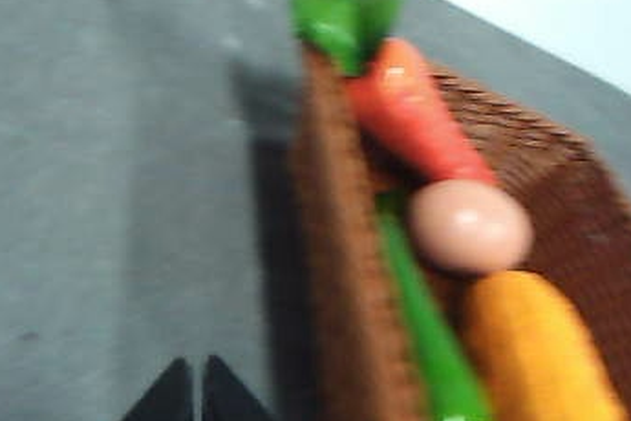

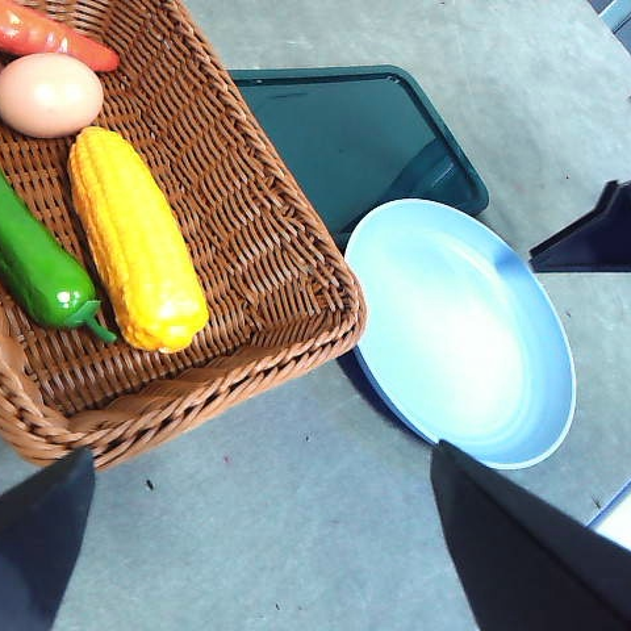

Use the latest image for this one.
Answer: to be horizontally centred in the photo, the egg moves right.
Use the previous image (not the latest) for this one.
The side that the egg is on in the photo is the right.
